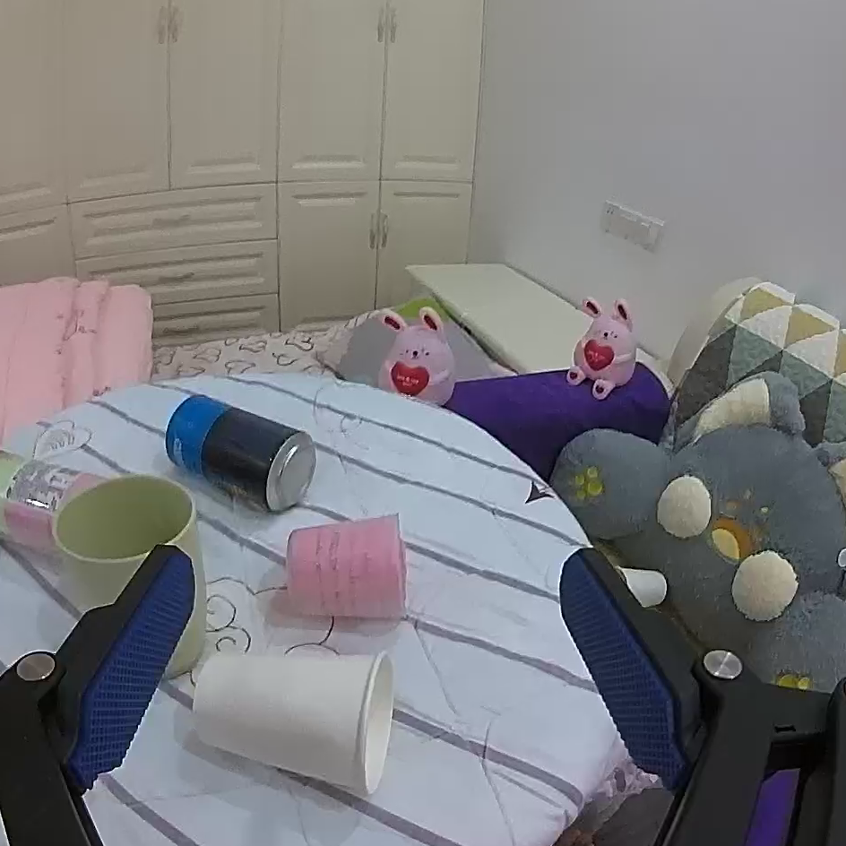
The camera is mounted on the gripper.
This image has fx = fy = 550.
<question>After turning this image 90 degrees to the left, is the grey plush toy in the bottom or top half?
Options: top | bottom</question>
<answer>top</answer>
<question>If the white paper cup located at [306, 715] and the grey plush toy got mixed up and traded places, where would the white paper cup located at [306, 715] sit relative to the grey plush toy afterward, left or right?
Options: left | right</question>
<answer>right</answer>
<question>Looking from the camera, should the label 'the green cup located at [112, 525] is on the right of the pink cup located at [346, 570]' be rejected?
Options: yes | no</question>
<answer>yes</answer>
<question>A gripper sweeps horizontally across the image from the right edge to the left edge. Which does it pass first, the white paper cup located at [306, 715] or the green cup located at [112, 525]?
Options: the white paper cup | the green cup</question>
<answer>the white paper cup</answer>
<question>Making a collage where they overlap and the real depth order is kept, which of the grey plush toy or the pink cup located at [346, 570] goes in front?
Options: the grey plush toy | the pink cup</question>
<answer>the pink cup</answer>
